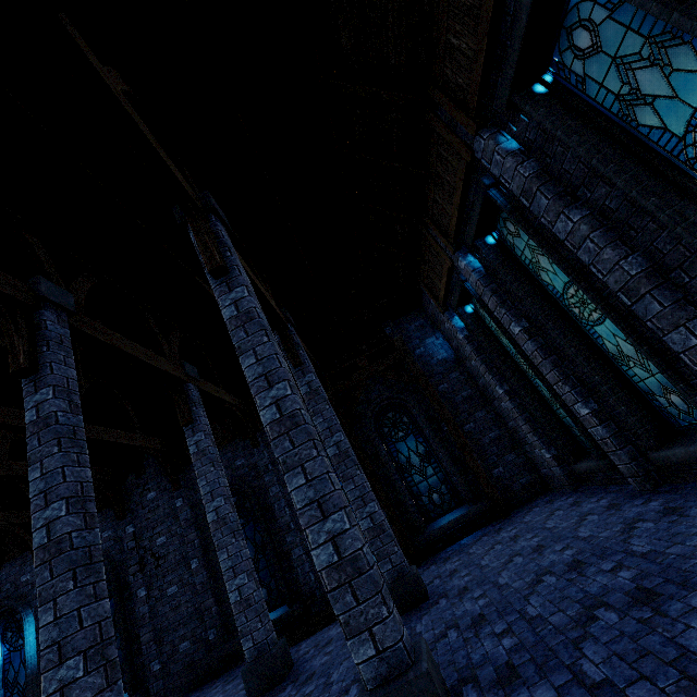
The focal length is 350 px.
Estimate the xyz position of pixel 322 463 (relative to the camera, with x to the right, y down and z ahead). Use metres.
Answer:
(-0.29, 1.30, 3.94)

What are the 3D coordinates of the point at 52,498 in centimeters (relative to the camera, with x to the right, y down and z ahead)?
(-361, 183, 425)

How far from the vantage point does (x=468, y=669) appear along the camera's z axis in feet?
12.1

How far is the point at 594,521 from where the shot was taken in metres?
5.88

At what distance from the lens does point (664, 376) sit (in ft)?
15.1

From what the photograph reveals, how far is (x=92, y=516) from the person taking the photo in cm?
446

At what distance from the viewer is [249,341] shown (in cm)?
463

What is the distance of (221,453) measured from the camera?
12094 millimetres

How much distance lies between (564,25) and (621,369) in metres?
4.89

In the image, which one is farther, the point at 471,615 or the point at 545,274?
the point at 545,274

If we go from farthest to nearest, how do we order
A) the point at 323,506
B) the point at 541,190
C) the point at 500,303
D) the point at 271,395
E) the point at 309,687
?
the point at 500,303 → the point at 309,687 → the point at 541,190 → the point at 271,395 → the point at 323,506

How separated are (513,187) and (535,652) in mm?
5738

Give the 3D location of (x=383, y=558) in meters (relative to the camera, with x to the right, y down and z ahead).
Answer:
(0.70, 4.15, 6.90)

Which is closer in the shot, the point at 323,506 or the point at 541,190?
the point at 323,506

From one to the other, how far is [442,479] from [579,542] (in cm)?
584

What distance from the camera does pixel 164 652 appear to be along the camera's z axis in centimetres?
1015

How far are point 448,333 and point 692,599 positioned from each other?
30.1 feet

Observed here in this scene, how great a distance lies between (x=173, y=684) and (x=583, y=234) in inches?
572

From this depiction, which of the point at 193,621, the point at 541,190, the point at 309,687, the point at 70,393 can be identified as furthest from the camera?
the point at 193,621

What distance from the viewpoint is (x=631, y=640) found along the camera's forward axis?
9.36 feet

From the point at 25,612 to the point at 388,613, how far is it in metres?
14.4

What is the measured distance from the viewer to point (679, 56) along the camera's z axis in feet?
10.5
